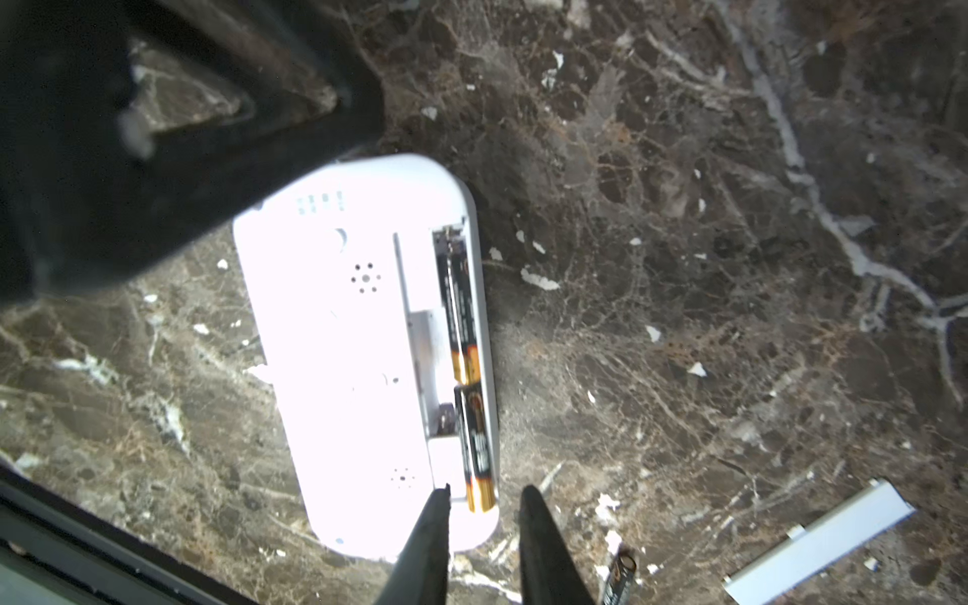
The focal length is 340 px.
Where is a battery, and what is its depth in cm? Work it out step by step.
Pixel: (475, 450)
Endpoints: (466, 386), (483, 512)
Size in pixels = sqrt((483 - 466)^2 + (512 - 386)^2) = 127 px
Physical size: about 4.4 cm
Distance = focal length * physical size / size in pixels = 340 * 4.4 / 127 = 11.8 cm
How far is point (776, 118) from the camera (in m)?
0.14
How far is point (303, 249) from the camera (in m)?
0.11
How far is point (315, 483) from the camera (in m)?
0.13
